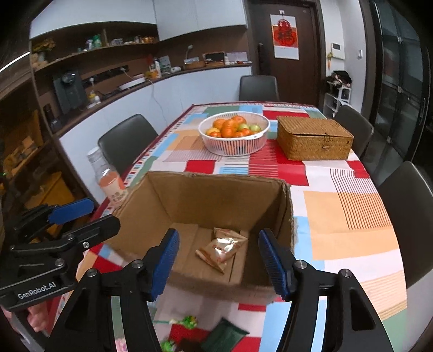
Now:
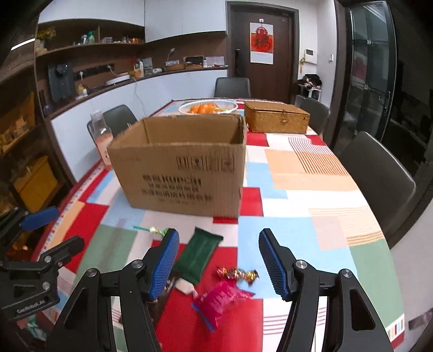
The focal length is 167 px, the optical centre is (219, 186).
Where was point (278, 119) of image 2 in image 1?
[319, 145]
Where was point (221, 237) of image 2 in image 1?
[247, 333]
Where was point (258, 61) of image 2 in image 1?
[283, 56]
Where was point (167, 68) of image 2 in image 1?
[187, 66]
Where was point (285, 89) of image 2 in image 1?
[313, 86]
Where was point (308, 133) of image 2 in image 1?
[349, 157]
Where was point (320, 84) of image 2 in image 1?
[349, 82]
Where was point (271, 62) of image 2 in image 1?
[297, 57]
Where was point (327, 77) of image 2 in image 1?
[357, 75]
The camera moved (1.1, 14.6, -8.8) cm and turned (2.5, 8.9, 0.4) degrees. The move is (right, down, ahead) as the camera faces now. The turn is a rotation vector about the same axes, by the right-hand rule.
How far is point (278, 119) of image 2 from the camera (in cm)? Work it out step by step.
Match in image 1: (319, 145)
Lens distortion: too large to triangulate
Depth ≈ 57.3 cm
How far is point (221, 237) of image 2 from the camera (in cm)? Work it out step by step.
Match in image 1: (247, 333)
Lens distortion: too large to triangulate
Depth ≈ 26.5 cm
